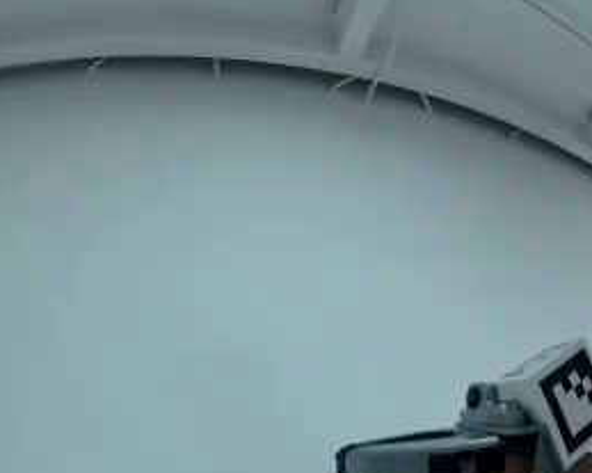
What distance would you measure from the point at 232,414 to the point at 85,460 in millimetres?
518

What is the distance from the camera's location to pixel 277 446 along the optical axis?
3.338 feet

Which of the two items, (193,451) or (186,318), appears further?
(186,318)

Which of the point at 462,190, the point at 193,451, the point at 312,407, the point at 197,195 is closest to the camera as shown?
the point at 193,451

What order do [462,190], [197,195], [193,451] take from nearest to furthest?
[193,451] → [197,195] → [462,190]

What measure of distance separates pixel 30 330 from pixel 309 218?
1.17 metres

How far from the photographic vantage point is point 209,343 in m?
1.11

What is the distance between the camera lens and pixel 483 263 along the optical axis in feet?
5.61

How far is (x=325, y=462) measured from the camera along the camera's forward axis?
1042mm

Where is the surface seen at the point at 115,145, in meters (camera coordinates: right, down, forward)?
(-0.743, -0.436, 1.393)

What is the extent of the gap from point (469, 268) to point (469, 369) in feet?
1.53

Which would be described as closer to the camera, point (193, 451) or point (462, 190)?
point (193, 451)

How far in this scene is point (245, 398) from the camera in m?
1.06

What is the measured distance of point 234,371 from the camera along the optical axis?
1.09 metres

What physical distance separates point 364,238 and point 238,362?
752 mm

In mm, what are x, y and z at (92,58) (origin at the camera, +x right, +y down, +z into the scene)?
(-956, -995, 1585)

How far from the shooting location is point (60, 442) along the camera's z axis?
779 millimetres

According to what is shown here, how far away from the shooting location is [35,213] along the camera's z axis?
1.13 meters

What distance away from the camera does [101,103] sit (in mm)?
1488

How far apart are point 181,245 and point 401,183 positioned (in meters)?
1.08

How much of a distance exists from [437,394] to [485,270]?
0.68 meters

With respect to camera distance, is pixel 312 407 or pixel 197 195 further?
pixel 197 195

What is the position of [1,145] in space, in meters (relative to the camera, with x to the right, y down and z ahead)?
(-1.266, -0.517, 1.235)
